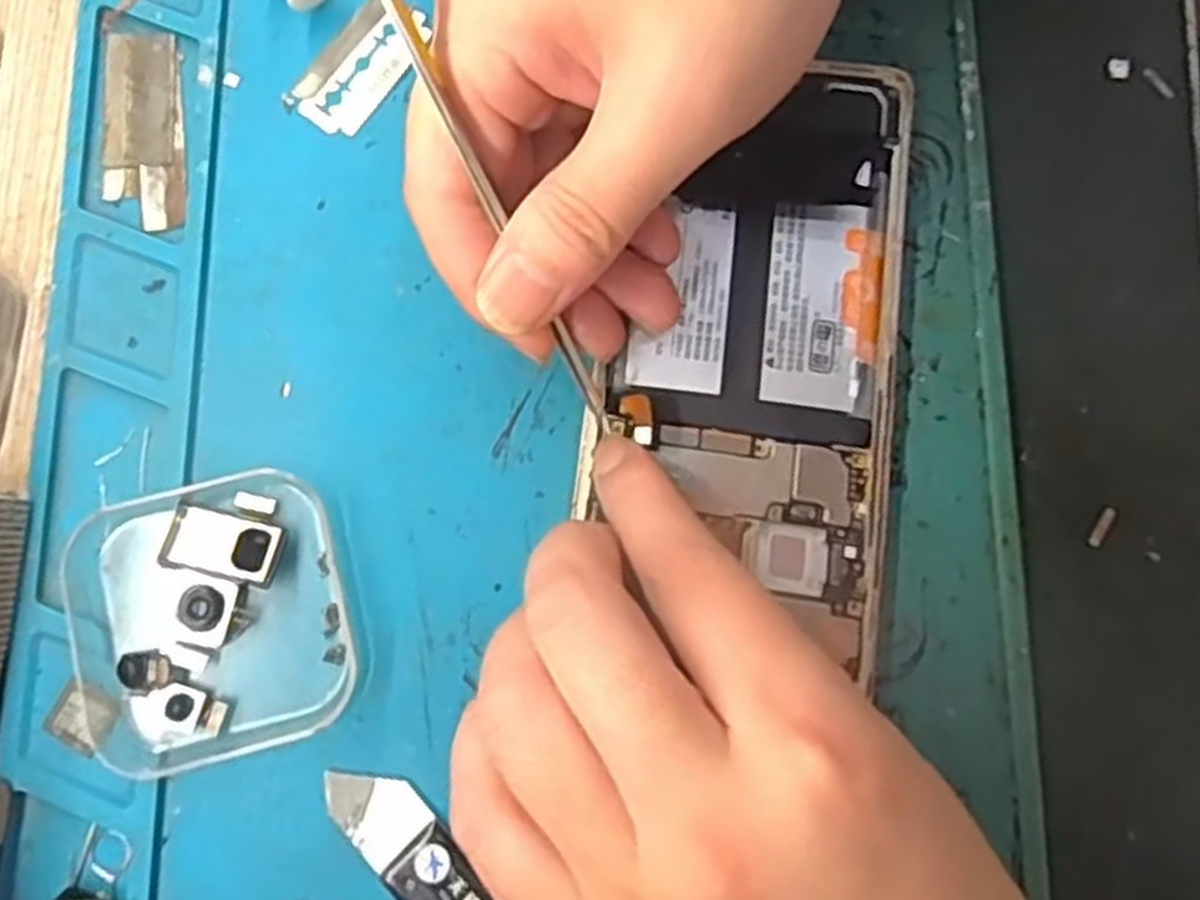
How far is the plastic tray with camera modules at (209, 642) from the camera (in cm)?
23.2
